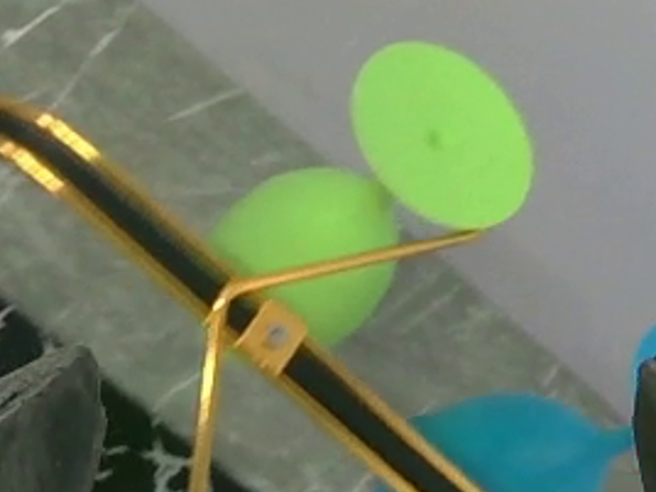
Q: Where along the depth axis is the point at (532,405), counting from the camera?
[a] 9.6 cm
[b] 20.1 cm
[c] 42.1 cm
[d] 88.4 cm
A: [c]
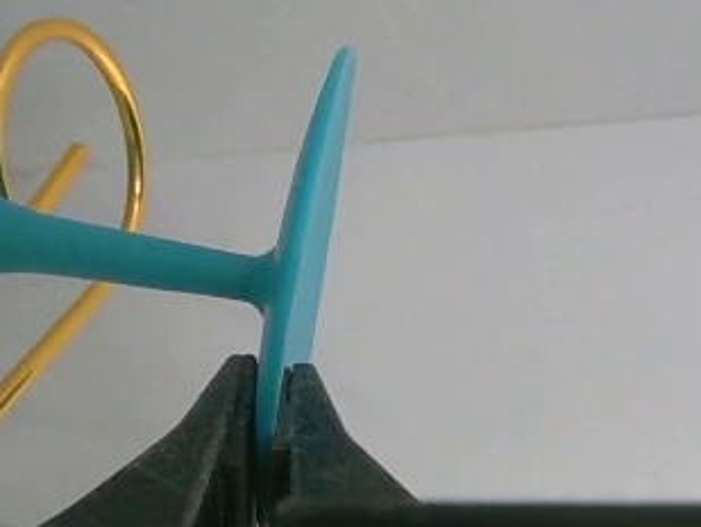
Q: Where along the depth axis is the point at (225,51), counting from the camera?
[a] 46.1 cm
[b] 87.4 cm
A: [a]
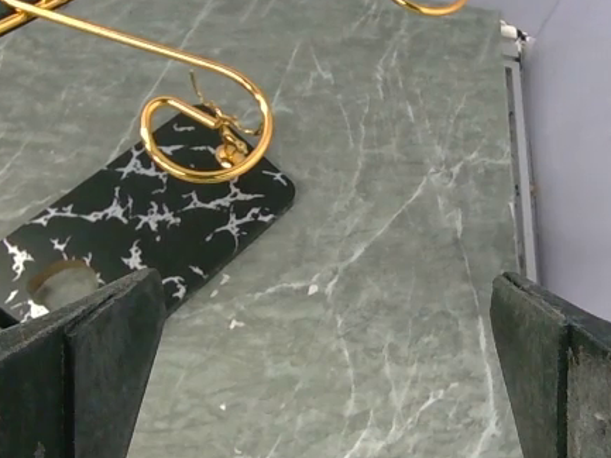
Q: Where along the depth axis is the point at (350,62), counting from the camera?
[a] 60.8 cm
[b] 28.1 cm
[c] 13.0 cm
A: [a]
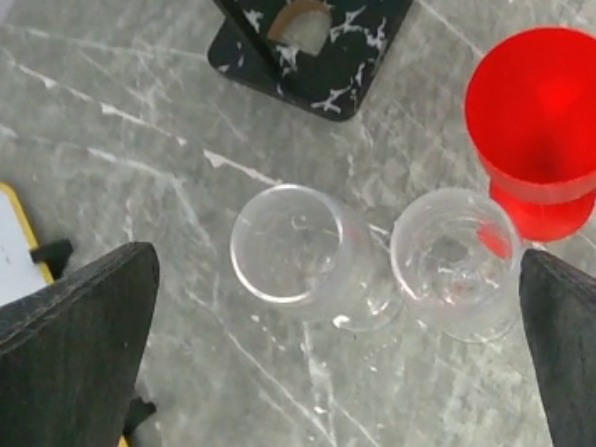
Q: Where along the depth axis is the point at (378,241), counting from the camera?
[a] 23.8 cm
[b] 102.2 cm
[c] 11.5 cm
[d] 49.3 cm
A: [d]
